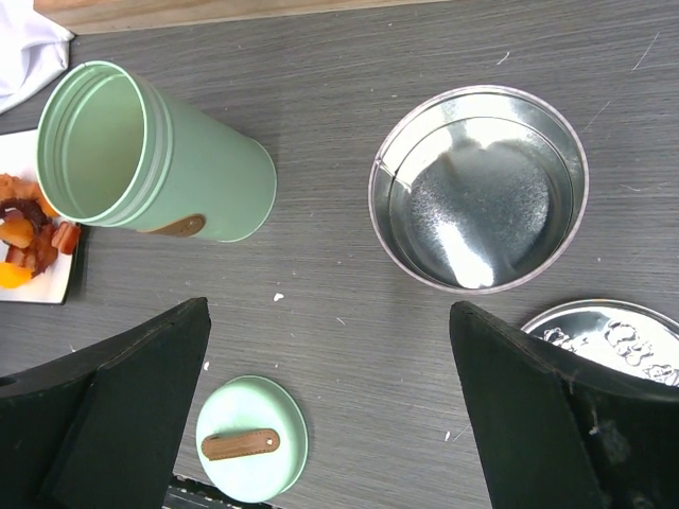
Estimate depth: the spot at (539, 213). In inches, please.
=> 11.9 in.
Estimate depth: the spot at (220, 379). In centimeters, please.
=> 40.6 cm.
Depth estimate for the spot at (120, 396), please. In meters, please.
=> 0.088 m.
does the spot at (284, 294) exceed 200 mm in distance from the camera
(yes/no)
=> Yes.
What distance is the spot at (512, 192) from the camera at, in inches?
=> 12.2 in.
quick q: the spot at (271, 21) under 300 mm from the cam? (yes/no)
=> No.
